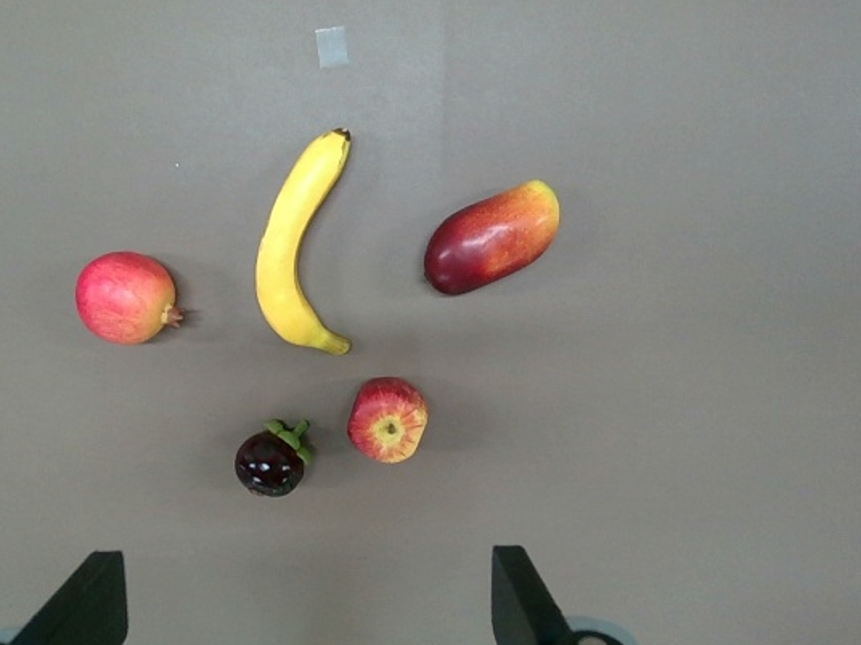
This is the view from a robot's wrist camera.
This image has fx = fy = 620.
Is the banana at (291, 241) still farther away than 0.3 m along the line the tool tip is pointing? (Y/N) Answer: Y
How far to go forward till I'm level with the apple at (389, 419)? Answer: 0.344 m
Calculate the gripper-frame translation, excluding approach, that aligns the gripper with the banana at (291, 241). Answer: 0.040 m to the left, 0.102 m up
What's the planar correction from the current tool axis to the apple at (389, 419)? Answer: 0.040 m to the right, 0.043 m down
